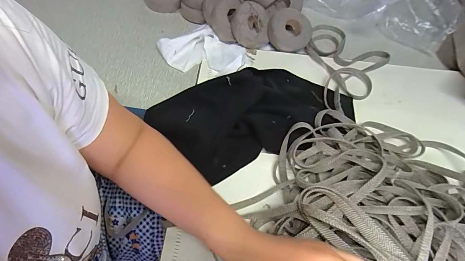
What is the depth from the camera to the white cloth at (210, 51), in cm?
57.4
